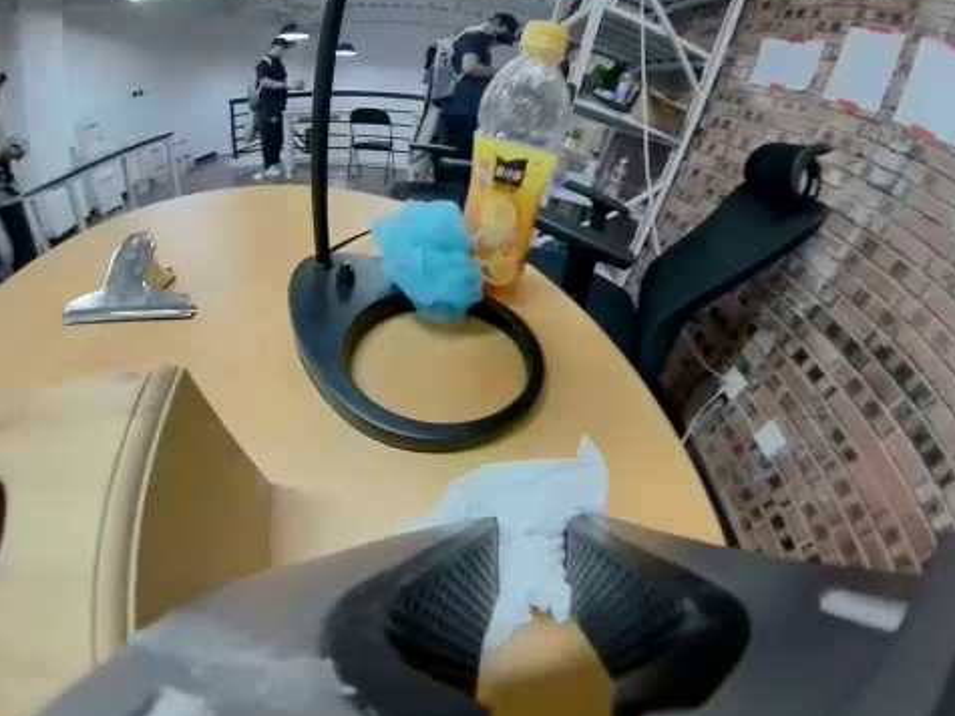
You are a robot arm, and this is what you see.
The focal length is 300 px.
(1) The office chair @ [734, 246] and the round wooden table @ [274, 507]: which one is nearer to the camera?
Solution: The round wooden table.
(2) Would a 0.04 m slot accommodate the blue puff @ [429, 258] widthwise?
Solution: No
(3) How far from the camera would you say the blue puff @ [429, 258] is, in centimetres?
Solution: I'd say 20.3 cm.
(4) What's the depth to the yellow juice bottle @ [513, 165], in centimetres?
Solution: Estimated at 19.3 cm.
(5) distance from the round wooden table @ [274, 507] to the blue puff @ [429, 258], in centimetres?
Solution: Roughly 17.6 cm.
